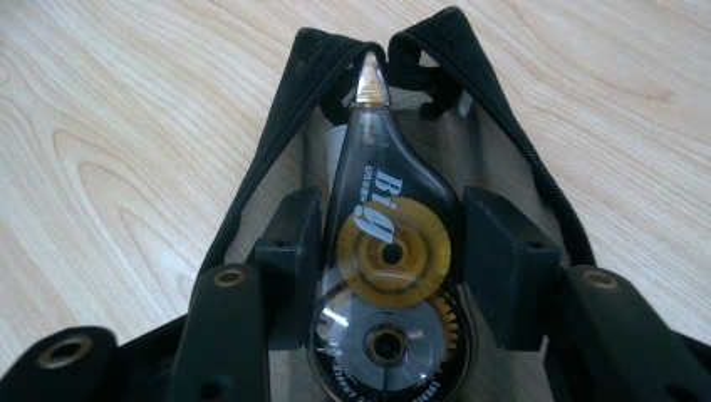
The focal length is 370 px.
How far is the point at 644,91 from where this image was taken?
0.179 m

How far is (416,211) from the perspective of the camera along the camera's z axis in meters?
0.094

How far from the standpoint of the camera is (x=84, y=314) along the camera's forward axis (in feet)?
0.558

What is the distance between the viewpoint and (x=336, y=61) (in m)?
0.103

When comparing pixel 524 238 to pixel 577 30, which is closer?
pixel 524 238

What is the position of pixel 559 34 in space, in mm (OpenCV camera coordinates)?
(109, -89, 193)

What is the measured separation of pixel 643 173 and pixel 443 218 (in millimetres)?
133

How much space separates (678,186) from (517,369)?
0.370ft

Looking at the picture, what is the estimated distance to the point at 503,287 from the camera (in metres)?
0.076

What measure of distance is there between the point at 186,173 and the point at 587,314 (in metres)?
0.182

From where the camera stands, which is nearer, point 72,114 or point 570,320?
point 570,320

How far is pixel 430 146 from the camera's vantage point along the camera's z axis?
180mm

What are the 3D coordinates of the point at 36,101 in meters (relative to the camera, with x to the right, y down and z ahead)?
(-0.185, -0.058, 0.210)

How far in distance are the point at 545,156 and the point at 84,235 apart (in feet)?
0.756

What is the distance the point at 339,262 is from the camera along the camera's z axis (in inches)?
3.72

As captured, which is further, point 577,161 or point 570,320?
point 577,161

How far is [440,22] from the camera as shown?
0.425ft

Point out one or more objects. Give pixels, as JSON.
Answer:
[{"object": "clear correction tape dispenser", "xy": [389, 243]}, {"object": "open black zip pouch", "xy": [277, 168]}]
